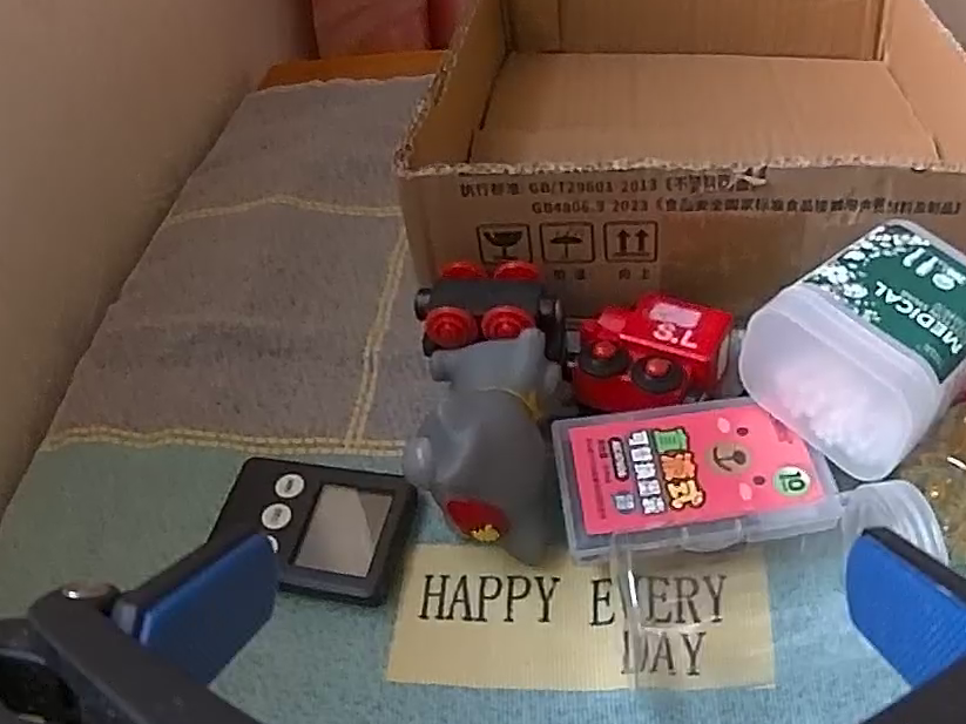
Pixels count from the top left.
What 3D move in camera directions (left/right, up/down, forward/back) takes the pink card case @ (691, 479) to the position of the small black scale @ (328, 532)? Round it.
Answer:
12 cm to the left, then 2 cm down, then 1 cm forward
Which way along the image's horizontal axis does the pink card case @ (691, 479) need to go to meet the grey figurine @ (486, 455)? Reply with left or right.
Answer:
Left
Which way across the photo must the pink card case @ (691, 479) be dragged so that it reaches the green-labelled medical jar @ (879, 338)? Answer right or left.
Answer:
Right
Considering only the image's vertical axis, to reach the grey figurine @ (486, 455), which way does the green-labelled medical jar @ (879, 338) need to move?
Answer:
Down
